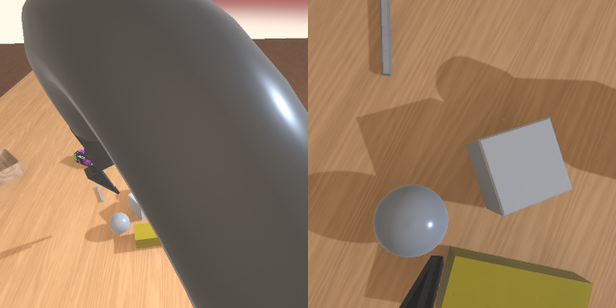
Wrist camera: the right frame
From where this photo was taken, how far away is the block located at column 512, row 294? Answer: Approx. 21 cm
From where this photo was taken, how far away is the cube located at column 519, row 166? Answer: Approx. 19 cm
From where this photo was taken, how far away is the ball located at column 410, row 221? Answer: Approx. 19 cm
